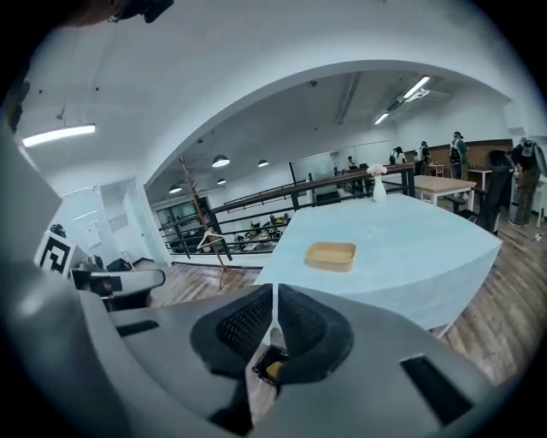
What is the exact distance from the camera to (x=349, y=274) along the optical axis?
339 millimetres

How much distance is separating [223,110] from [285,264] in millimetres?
1810

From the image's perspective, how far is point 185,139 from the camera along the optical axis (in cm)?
150.7

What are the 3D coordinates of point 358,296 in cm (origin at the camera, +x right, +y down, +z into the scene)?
(21.6, 19.8, 27.2)

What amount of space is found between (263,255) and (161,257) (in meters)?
2.791

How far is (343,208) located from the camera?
0.955 m

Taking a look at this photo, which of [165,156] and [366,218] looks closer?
[366,218]

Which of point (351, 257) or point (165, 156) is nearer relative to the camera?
point (351, 257)

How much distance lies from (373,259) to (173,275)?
3149mm

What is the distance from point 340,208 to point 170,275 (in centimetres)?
321.8

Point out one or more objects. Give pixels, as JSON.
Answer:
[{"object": "bin", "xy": [272, 363]}]

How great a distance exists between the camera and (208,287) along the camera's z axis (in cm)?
160.0

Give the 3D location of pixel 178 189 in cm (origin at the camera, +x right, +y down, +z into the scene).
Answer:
(-398.1, -125.5, 449.0)

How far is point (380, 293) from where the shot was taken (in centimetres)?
25.1

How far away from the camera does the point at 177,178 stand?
496.3 cm

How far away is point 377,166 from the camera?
0.742 m

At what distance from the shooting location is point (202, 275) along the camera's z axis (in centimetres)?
195.2

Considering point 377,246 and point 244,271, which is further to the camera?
point 244,271
